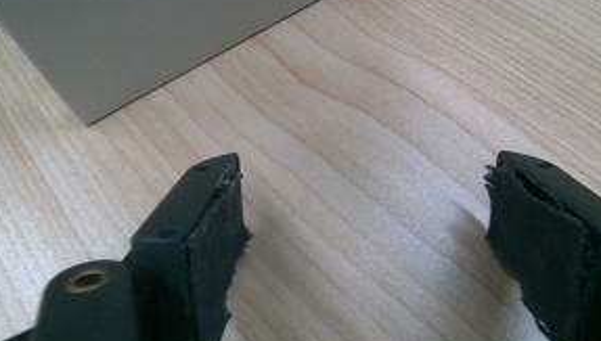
> Is the spot at (321, 88) farther from the camera than the spot at (532, 333), or is it the other way around?
spot at (321, 88)
> Does the spot at (480, 195) fall at a range of less than 9 inches from the camera?
yes
> From this vantage point, how far off is the spot at (93, 214)? Use inches. Just the number.
4.5
